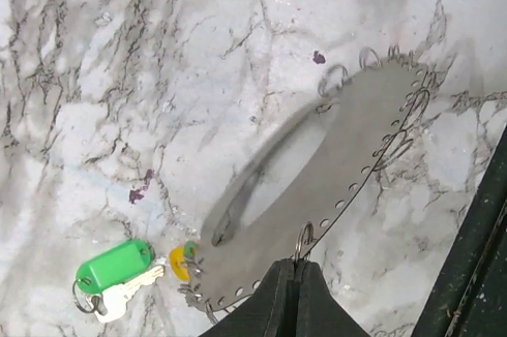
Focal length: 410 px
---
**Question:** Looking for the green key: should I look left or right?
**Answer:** left

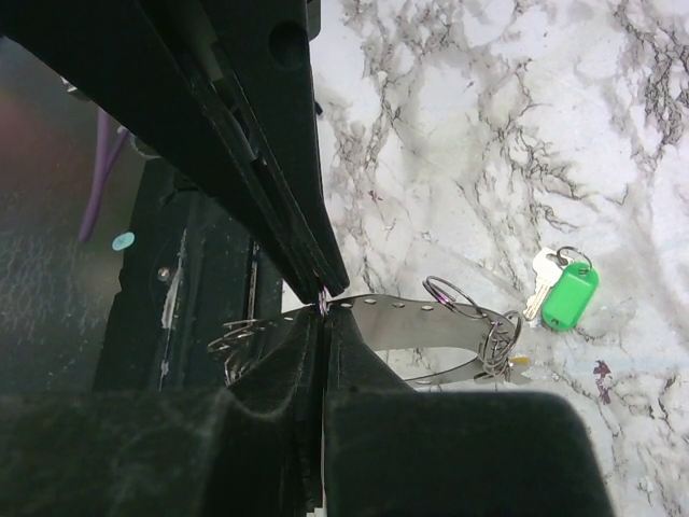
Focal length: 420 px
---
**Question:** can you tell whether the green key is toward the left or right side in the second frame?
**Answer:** right

